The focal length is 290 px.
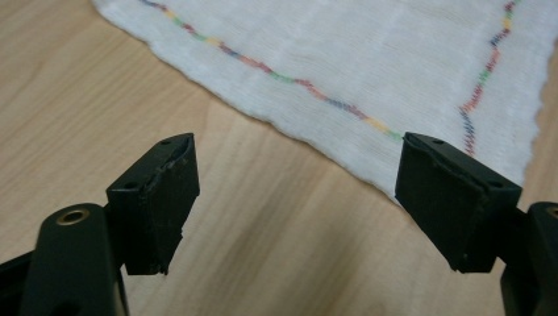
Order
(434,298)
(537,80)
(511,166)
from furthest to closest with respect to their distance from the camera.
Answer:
(537,80), (511,166), (434,298)

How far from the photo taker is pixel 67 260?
5.4 cm

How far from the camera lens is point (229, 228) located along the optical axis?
130mm

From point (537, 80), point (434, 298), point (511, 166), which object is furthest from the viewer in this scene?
point (537, 80)

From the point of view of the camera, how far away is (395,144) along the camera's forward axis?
0.15 metres

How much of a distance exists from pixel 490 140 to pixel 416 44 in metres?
0.07

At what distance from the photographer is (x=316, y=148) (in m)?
0.15

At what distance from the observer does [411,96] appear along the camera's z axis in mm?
160

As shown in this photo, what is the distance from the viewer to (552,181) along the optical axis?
5.41 inches

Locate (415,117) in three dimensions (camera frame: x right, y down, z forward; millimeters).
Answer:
(74, -22, 154)

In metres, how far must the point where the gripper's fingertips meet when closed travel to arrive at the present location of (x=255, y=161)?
0.04

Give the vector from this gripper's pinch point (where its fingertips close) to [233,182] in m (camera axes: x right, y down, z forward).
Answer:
(-0.027, 0.016, 0.032)

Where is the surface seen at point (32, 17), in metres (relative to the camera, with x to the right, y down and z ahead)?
(-0.168, -0.096, 0.193)

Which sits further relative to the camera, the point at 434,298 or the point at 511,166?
the point at 511,166

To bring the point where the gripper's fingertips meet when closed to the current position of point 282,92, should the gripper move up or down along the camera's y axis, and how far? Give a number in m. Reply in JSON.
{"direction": "up", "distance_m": 0.032}

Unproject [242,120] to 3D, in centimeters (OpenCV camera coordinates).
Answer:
(-2.0, -2.0, 15.5)

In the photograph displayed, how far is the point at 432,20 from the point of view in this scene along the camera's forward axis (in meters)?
0.19

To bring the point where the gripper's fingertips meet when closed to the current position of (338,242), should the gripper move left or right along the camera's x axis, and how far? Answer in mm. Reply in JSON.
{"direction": "right", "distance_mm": 22}

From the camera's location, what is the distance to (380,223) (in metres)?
0.13

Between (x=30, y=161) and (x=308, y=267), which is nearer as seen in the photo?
(x=308, y=267)

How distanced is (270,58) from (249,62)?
0.043ft

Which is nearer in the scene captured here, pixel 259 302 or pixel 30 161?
pixel 259 302

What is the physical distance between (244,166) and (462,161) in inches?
3.69

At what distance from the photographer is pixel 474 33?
0.595 ft

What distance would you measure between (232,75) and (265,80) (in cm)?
2.0

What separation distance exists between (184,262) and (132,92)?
0.335 feet
